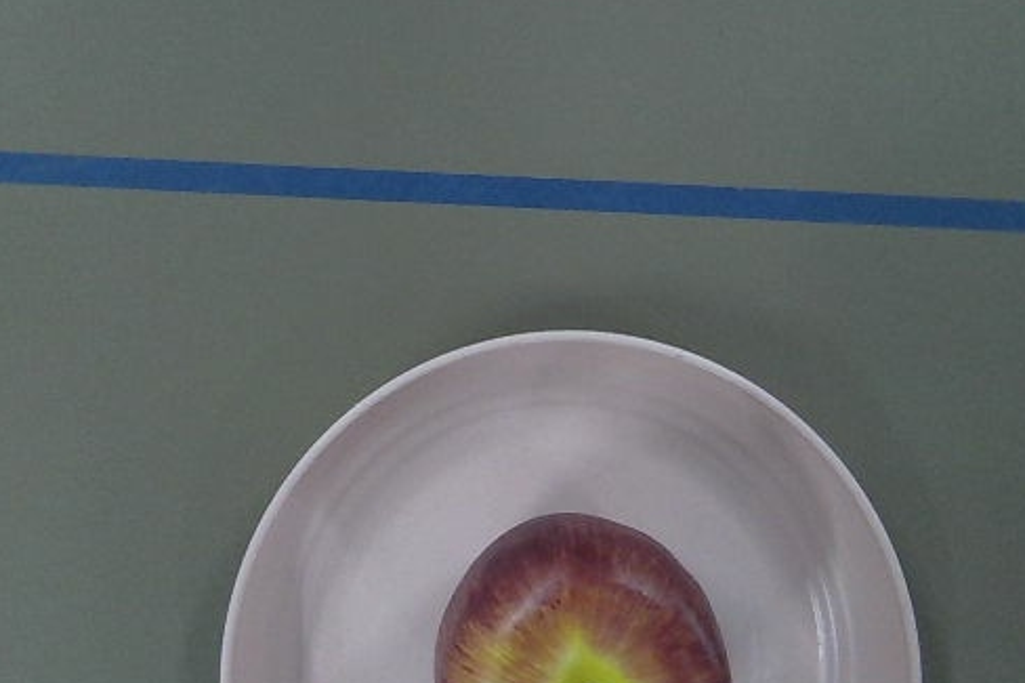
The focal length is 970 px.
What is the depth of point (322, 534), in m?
0.297
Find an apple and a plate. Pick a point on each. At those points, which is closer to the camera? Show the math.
Apple: pixel (580, 663), depth ≈ 23.5 cm
Plate: pixel (507, 431), depth ≈ 30.3 cm
Depths: 23.5 < 30.3
Closer to the camera: apple
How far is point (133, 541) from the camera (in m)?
0.308
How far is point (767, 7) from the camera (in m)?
0.318
